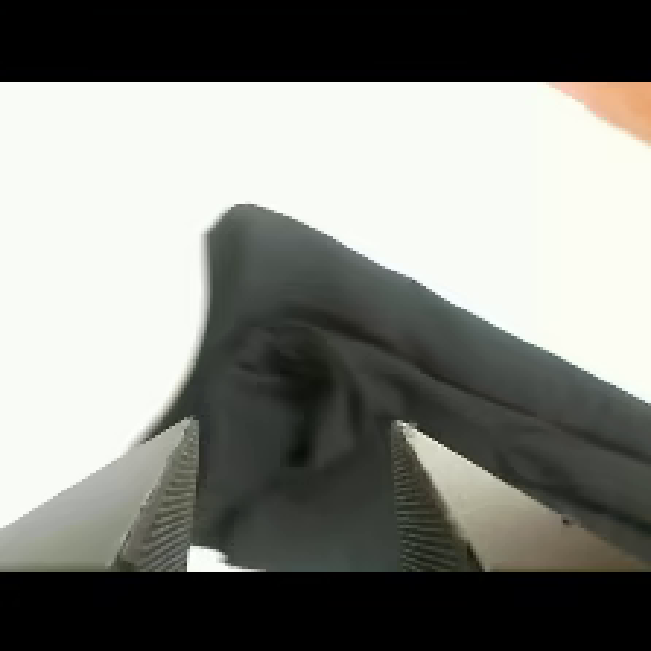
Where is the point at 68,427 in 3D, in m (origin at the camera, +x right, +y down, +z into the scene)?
(-0.125, 0.050, 0.338)

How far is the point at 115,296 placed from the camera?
0.348 m

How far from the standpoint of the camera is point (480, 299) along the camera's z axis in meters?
0.461

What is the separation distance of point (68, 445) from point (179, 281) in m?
0.099

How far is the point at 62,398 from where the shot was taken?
33.6 centimetres

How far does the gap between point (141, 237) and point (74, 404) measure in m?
0.090

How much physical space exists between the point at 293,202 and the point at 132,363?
127 millimetres

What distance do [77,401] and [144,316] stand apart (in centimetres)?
5.3

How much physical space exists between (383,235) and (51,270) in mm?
193

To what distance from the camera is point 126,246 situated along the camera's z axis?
35.1 centimetres

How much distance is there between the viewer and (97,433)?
34.4cm

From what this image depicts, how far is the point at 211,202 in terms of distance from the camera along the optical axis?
0.374 meters

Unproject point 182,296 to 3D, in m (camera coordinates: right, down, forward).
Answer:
(-0.075, -0.015, 0.365)

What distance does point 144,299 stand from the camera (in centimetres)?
35.5

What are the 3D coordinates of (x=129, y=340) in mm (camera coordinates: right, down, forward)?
(-99, 7, 351)

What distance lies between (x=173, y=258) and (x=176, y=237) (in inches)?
0.43

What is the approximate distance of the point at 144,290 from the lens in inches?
13.98

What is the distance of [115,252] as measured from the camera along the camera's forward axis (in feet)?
1.144
